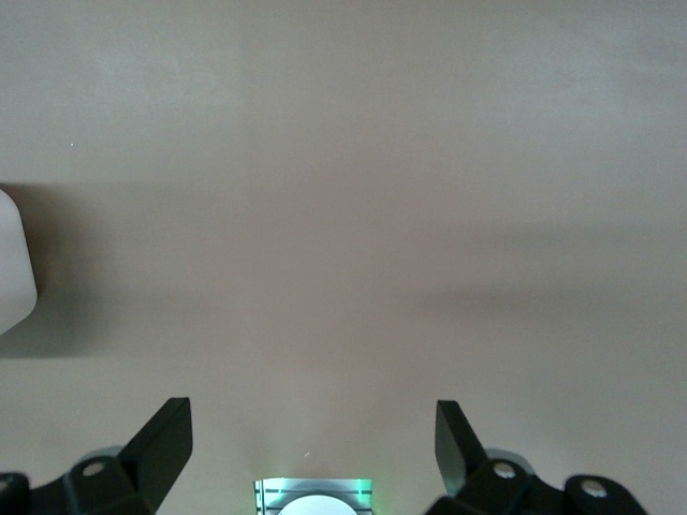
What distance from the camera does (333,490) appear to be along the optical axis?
69.2 cm

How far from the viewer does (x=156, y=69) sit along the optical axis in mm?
504

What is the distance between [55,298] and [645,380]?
88.6cm

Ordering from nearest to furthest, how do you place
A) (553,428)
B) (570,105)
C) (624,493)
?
(624,493), (570,105), (553,428)

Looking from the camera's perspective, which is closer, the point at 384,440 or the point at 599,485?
the point at 599,485

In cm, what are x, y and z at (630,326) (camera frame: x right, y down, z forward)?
(41.8, 9.9, 60.4)

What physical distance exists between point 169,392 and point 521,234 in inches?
22.31

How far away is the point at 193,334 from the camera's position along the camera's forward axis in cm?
60.5

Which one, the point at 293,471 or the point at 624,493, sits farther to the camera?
the point at 293,471

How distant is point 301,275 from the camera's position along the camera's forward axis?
0.580 meters

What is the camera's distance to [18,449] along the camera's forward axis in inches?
25.99

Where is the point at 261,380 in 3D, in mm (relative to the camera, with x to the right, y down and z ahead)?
(-128, 183, 627)

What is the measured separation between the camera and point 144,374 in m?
0.624

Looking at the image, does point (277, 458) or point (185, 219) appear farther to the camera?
point (277, 458)

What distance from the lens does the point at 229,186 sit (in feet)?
1.787

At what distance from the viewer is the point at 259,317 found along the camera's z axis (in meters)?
0.598

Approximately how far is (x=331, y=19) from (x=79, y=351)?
579 mm

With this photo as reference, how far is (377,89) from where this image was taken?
0.512 m

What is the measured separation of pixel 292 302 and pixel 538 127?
400 millimetres

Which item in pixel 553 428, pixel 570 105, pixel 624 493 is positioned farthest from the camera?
pixel 553 428

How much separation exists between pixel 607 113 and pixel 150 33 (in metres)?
0.571

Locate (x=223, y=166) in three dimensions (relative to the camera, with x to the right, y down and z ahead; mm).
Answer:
(-159, -120, 538)

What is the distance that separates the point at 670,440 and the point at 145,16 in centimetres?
97.0
